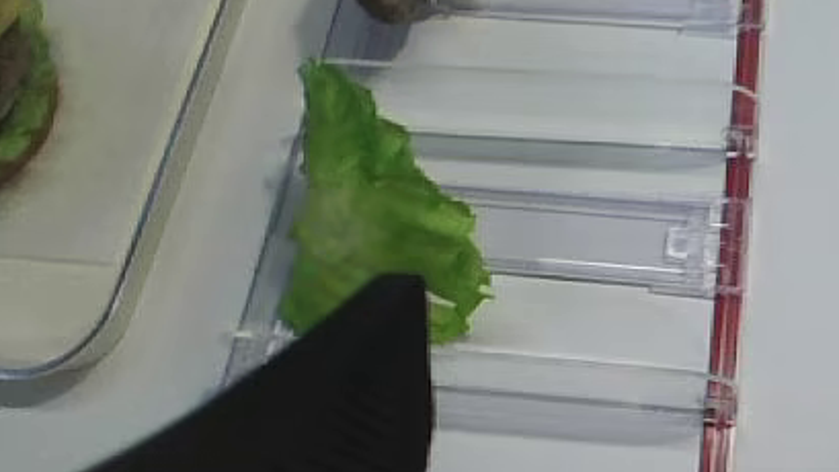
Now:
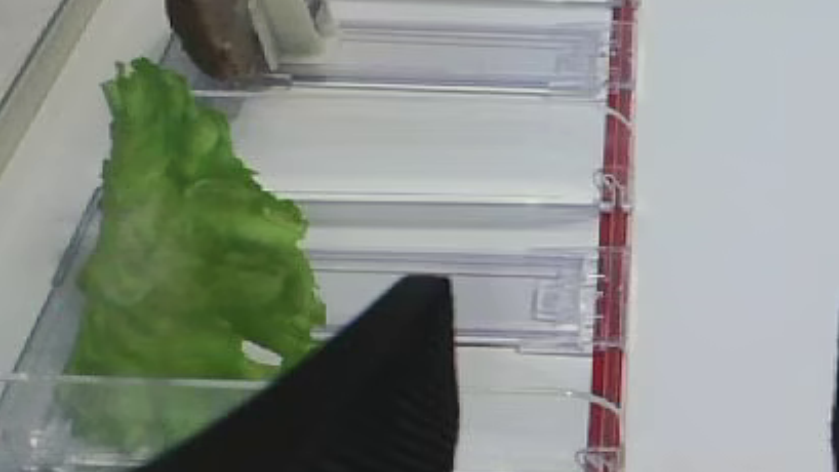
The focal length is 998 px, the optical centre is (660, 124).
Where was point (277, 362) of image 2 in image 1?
[451, 308]
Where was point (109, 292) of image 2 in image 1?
[315, 250]
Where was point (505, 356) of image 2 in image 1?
[639, 294]
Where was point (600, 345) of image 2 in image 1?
[721, 291]
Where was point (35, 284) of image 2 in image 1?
[252, 202]
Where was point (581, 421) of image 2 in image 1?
[703, 360]
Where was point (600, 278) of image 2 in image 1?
[723, 227]
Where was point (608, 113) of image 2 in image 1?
[737, 57]
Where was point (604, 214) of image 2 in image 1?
[730, 161]
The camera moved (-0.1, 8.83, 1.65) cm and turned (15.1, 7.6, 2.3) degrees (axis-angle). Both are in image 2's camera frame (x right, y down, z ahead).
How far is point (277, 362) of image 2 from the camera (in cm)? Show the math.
In image 1: (451, 308)
Lens distortion: small
Corrected for the turn = (451, 308) rotated by (-15.1, -7.6, -2.3) degrees = (295, 628)
Parallax in y = 628 - 362 = 266 px
Pixels from centre = 628 - 124 = 504 px
Depth = (focal length · move down - pixels from centre · move ahead) / parallax = (998 · 8.83 - 504 · 1.65) / 266 = (8812.34 - 831.6) / 266 = 7980.74 / 266 = 30.0 cm
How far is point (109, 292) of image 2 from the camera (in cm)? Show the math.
In image 1: (315, 250)
Lens distortion: small
Corrected for the turn = (315, 250) rotated by (-15.1, -7.6, -2.3) degrees = (136, 570)
Parallax in y = 570 - 292 = 278 px
Pixels from centre = 570 - 124 = 446 px
Depth = (focal length · move down - pixels from centre · move ahead) / parallax = (998 · 8.83 - 446 · 1.65) / 278 = (8812.34 - 735.9) / 278 = 8076.44 / 278 = 29.1 cm
